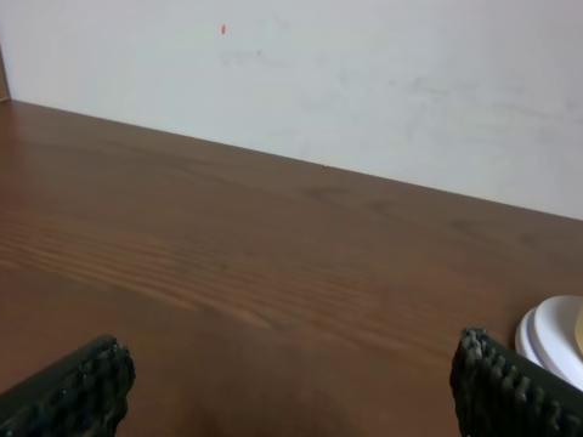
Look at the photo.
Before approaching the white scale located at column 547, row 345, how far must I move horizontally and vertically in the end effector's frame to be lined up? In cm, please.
Move 19.9 centimeters to the right and 15.1 centimeters down.
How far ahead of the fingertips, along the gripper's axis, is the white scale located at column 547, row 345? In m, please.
Estimated 0.162 meters.
